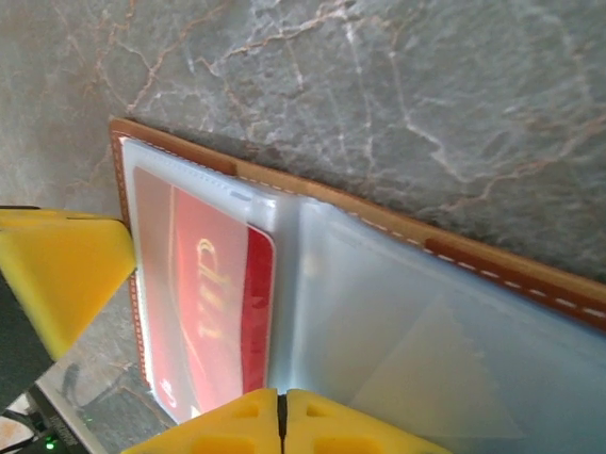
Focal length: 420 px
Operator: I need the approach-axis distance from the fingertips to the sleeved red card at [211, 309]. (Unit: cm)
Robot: 1.9cm
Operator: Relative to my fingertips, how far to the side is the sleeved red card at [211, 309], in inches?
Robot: Left by 0.7in
